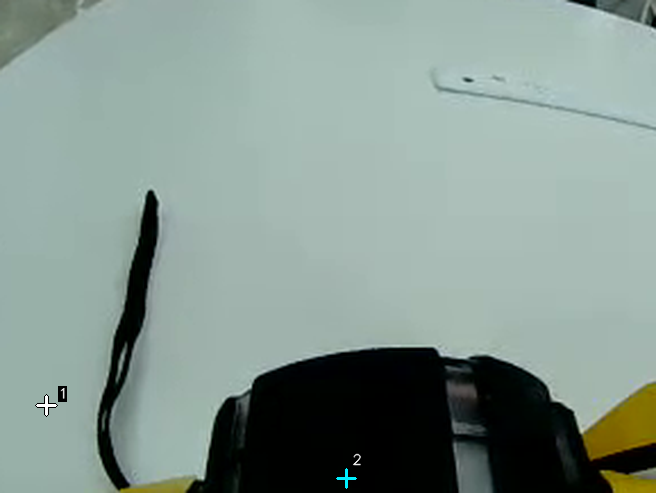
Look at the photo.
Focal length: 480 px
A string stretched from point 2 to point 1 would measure 144 mm.
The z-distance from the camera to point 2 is 68 mm.
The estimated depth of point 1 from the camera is 155 mm.
